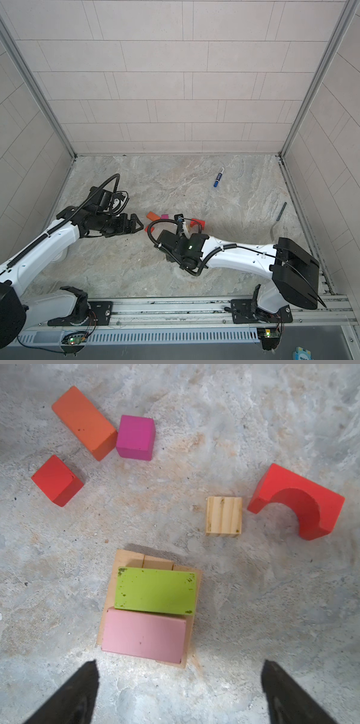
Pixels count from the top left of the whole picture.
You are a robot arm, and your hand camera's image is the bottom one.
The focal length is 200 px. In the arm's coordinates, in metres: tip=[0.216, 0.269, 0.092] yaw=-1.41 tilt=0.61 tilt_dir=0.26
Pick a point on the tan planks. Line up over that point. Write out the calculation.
Tan planks: at (127, 558)
Going straight down, the gripper lands at: (182, 643)
Offset right in the image ≈ -0.047 m
Offset up in the image ≈ 0.060 m
Image right, in the arm's axes = (cos(yaw), sin(yaw)) = (cos(-1.41), sin(-1.41)) = (0.160, -0.987)
Image up, in the arm's axes = (-sin(yaw), cos(yaw)) = (0.987, 0.160)
Move = offset right · image right + offset up · image up = -0.047 · (0.160, -0.987) + 0.060 · (0.987, 0.160) = (0.052, 0.056) m
Goal = tip + move = (0.216, 0.269) + (0.052, 0.056) = (0.268, 0.325) m
Length of the move = √(0.052² + 0.056²) = 0.076 m
Lined up to begin with (within 0.02 m)? 0.076 ≥ 0.02, so no
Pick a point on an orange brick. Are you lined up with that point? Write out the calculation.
Orange brick: at (85, 421)
Going straight down, the gripper lands at: (182, 643)
Offset right in the image ≈ -0.087 m
Offset up in the image ≈ 0.177 m
Image right, in the arm's axes = (cos(yaw), sin(yaw)) = (cos(-1.41), sin(-1.41)) = (0.160, -0.987)
Image up, in the arm's axes = (-sin(yaw), cos(yaw)) = (0.987, 0.160)
Move = offset right · image right + offset up · image up = -0.087 · (0.160, -0.987) + 0.177 · (0.987, 0.160) = (0.161, 0.114) m
Goal = tip + move = (0.216, 0.269) + (0.161, 0.114) = (0.377, 0.383) m
Length of the move = √(0.161² + 0.114²) = 0.197 m
Lined up (within 0.02 m)? 0.197 ≥ 0.02, so no
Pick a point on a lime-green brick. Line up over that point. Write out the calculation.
Lime-green brick: at (155, 589)
Going straight down, the gripper lands at: (182, 643)
Offset right in the image ≈ -0.021 m
Offset up in the image ≈ 0.036 m
Image right, in the arm's axes = (cos(yaw), sin(yaw)) = (cos(-1.41), sin(-1.41)) = (0.160, -0.987)
Image up, in the arm's axes = (-sin(yaw), cos(yaw)) = (0.987, 0.160)
Move = offset right · image right + offset up · image up = -0.021 · (0.160, -0.987) + 0.036 · (0.987, 0.160) = (0.032, 0.026) m
Goal = tip + move = (0.216, 0.269) + (0.032, 0.026) = (0.248, 0.295) m
Length of the move = √(0.032² + 0.026²) = 0.041 m
Lined up to begin with (within 0.02 m)? 0.041 ≥ 0.02, so no
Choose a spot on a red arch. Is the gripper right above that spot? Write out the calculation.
Red arch: at (297, 501)
Going straight down, the gripper lands at: (182, 643)
Offset right in the image ≈ 0.096 m
Offset up in the image ≈ 0.103 m
Image right, in the arm's axes = (cos(yaw), sin(yaw)) = (cos(-1.41), sin(-1.41)) = (0.160, -0.987)
Image up, in the arm's axes = (-sin(yaw), cos(yaw)) = (0.987, 0.160)
Move = offset right · image right + offset up · image up = 0.096 · (0.160, -0.987) + 0.103 · (0.987, 0.160) = (0.117, -0.078) m
Goal = tip + move = (0.216, 0.269) + (0.117, -0.078) = (0.333, 0.191) m
Length of the move = √(0.117² + (-0.078)²) = 0.141 m
Lined up (within 0.02 m)? 0.141 ≥ 0.02, so no
